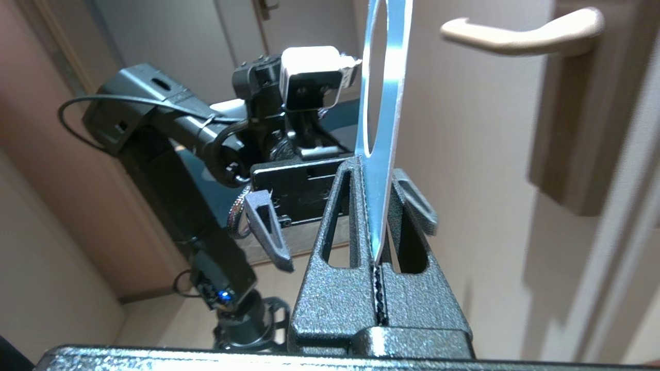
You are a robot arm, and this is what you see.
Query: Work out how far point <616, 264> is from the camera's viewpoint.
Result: 278 millimetres
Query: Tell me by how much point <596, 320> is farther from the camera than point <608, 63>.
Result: 105 millimetres
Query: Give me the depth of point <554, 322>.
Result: 385 millimetres
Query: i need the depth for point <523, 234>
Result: 404 millimetres
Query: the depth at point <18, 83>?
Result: 1062 millimetres
